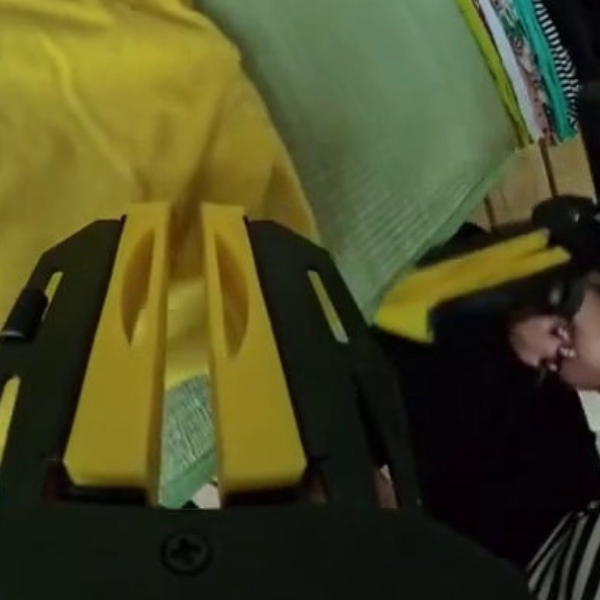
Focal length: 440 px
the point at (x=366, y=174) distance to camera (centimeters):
41.2
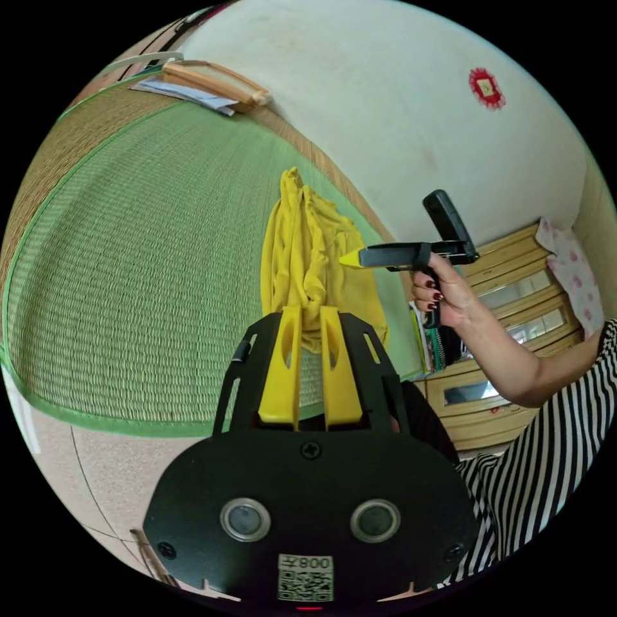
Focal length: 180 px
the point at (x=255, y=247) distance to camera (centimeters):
30.0
